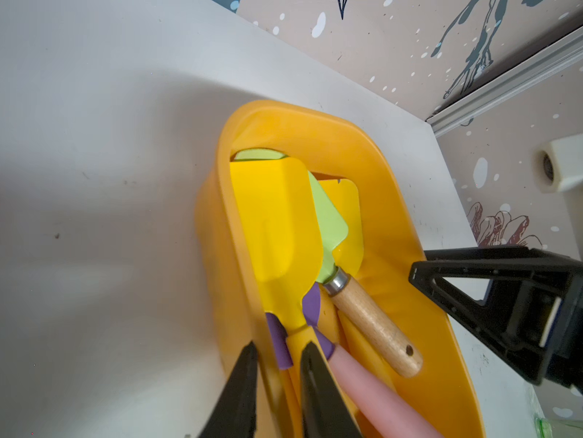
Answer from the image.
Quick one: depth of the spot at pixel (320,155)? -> 185 millimetres
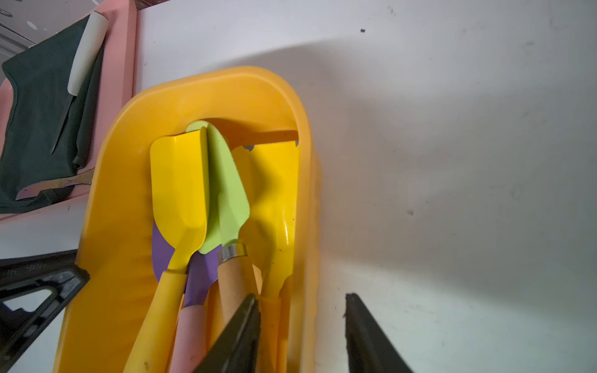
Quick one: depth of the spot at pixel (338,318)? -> 137 millimetres
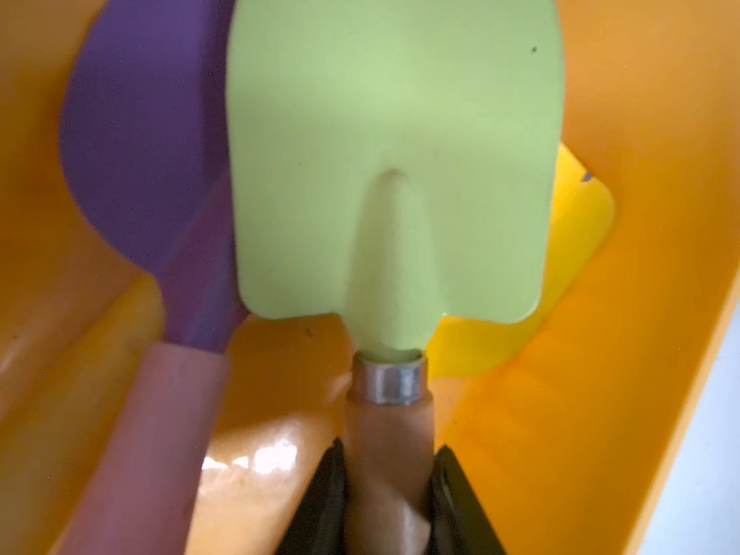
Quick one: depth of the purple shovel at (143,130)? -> 83 millimetres
